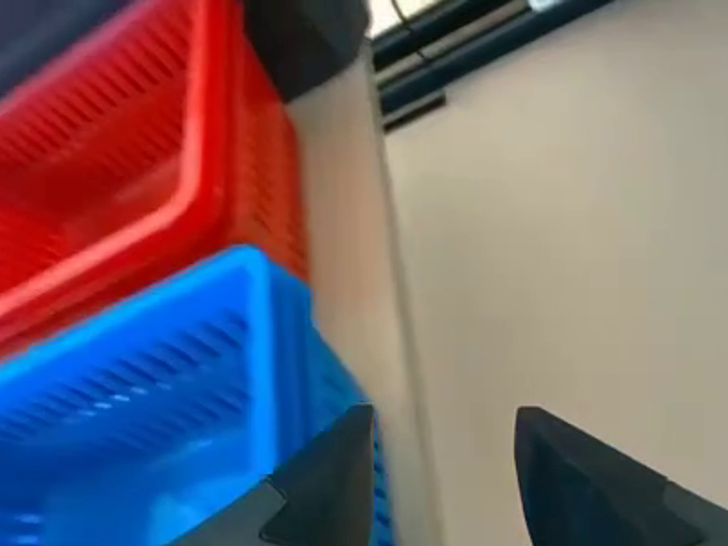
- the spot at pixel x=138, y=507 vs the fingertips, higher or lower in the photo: lower
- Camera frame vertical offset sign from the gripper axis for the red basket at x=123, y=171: up
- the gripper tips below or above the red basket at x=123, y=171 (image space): below
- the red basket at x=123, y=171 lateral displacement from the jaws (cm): left: 13.0
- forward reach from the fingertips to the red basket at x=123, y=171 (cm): 16.6
